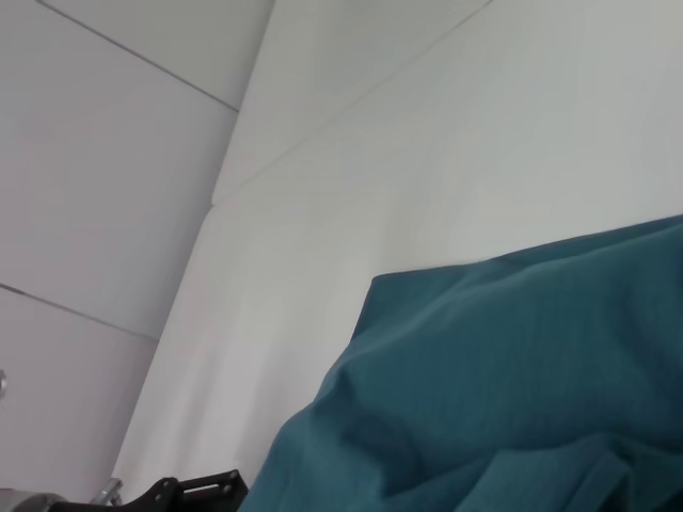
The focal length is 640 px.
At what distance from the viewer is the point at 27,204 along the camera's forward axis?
2.912 ft

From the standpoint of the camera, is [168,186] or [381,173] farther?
[168,186]

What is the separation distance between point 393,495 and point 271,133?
643mm

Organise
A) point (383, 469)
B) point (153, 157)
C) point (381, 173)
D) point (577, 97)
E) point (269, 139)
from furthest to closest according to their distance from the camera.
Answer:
point (153, 157), point (269, 139), point (381, 173), point (577, 97), point (383, 469)

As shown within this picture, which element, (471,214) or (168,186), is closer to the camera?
(471,214)

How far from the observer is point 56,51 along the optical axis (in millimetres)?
923

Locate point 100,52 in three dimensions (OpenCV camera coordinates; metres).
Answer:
(-0.362, -0.303, 0.958)

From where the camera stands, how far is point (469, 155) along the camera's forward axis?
1.393ft

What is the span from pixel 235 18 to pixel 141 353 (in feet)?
1.862

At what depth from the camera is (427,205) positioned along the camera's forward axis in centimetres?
44.5

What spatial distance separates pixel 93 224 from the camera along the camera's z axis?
3.057ft

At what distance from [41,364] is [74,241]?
0.173 meters

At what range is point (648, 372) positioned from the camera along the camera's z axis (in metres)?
0.238

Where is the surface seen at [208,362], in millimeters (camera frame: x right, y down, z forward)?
(-149, 111, 697)

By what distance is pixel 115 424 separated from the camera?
0.917m

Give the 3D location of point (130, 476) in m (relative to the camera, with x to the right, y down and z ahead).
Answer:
(-0.256, 0.256, 0.770)

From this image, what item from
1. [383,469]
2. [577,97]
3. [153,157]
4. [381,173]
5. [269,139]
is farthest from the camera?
[153,157]

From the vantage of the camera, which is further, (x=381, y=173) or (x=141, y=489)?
(x=141, y=489)

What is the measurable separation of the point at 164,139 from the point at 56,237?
8.61 inches

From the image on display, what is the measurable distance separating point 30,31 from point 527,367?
90.1 cm

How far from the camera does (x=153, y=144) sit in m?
0.987

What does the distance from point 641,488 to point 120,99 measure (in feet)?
3.012

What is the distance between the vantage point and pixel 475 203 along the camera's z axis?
39.7cm
